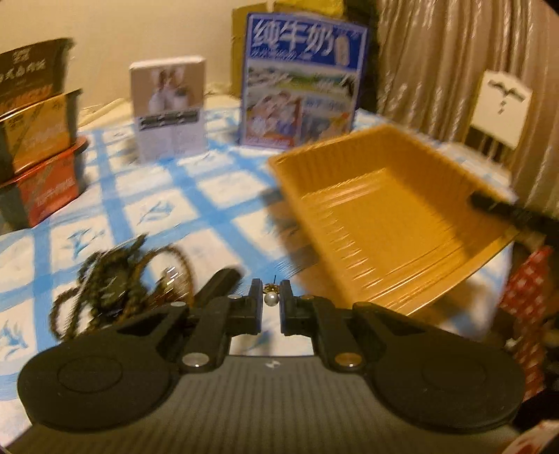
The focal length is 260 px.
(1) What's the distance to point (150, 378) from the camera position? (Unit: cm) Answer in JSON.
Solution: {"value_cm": 4.8}
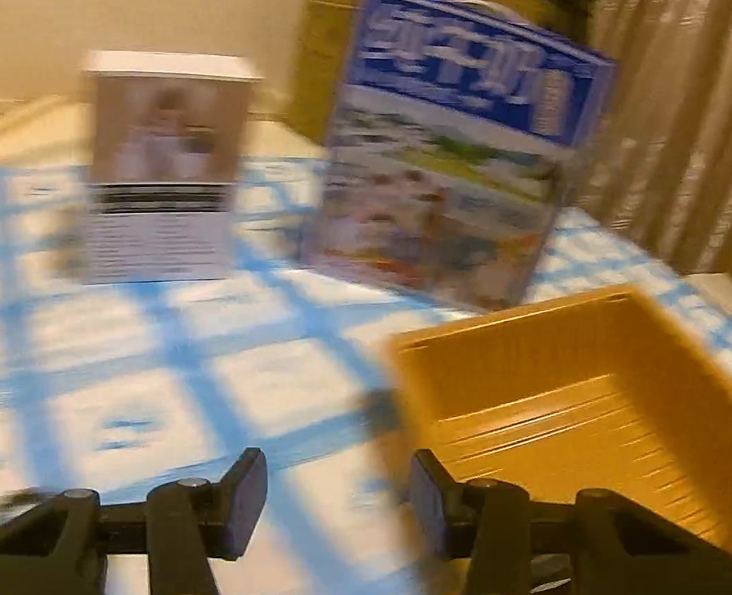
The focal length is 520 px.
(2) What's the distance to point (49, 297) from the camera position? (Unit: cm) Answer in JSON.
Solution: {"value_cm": 36.8}
